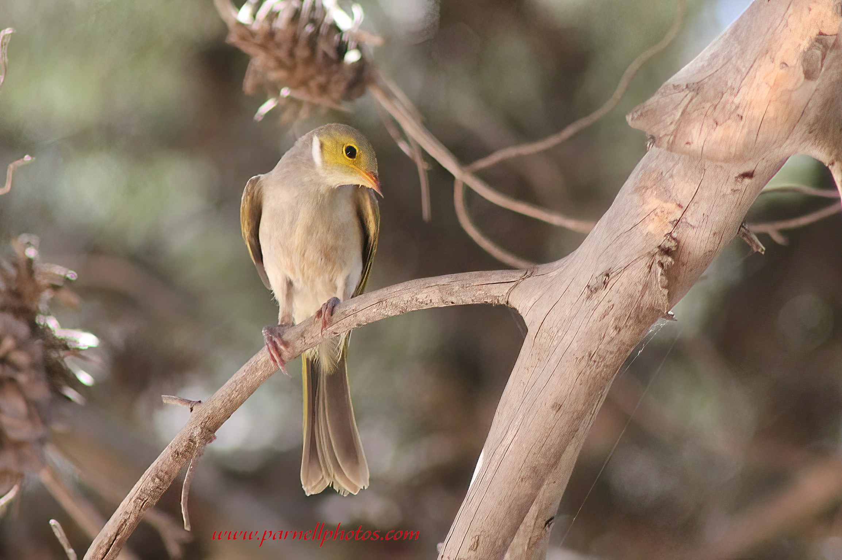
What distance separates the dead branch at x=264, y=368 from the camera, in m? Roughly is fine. 0.36 m
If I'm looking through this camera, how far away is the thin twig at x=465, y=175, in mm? 409 mm
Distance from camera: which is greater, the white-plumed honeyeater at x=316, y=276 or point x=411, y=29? Point x=411, y=29
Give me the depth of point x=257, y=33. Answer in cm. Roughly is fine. 44 cm
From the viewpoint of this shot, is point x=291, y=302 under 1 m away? Yes
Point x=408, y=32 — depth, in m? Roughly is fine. 0.54 m
